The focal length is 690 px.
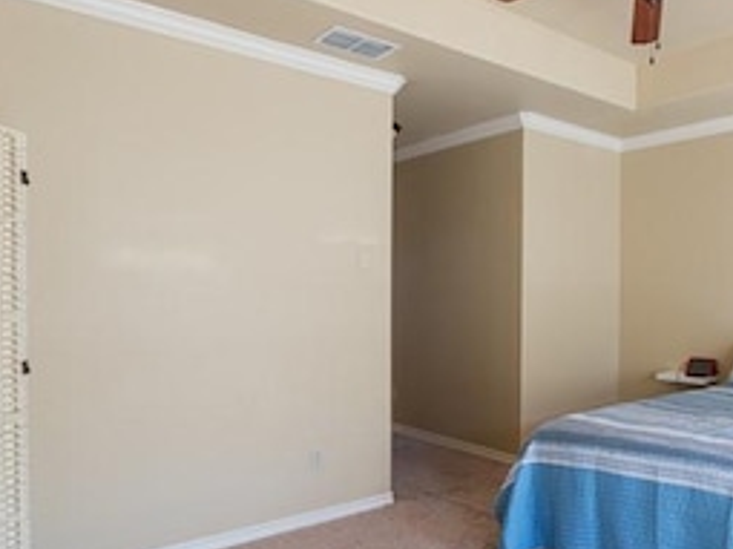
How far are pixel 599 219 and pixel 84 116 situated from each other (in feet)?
10.7

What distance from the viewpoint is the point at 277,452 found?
3.83 m

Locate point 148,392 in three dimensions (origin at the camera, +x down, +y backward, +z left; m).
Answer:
(0.54, -3.54, 0.89)

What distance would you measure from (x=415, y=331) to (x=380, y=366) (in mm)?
1740

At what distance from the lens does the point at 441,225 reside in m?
5.55

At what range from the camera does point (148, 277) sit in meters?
3.56

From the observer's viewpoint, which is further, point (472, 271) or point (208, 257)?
point (472, 271)

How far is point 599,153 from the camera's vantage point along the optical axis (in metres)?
5.03

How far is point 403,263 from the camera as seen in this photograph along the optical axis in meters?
6.03

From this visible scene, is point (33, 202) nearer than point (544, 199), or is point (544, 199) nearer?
point (33, 202)

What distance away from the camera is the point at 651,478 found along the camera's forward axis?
7.78 feet

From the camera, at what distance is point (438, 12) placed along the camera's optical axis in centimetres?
352

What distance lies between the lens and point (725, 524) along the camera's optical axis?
6.80 ft

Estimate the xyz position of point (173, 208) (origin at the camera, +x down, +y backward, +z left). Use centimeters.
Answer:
(-29, -361, 79)

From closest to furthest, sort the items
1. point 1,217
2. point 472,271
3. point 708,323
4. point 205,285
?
point 1,217, point 205,285, point 708,323, point 472,271

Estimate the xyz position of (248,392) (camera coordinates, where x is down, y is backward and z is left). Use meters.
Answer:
(0.60, -3.78, 0.51)

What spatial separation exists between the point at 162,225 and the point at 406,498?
199 cm

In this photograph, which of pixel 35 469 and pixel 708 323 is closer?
pixel 35 469

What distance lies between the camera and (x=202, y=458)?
11.9 ft

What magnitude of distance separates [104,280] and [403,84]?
193 cm

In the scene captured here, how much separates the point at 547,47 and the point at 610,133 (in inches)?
51.5

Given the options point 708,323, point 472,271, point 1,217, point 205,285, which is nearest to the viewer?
point 1,217

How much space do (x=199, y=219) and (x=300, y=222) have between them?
19.5 inches
